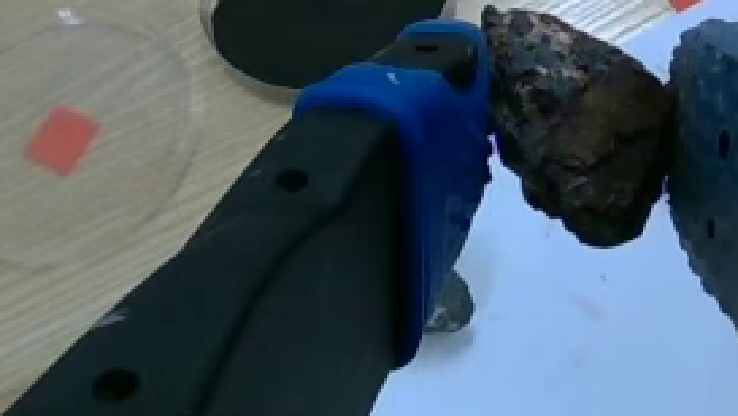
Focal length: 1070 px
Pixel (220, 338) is 23.0 cm above the table.
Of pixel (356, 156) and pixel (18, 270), pixel (18, 270) is lower.
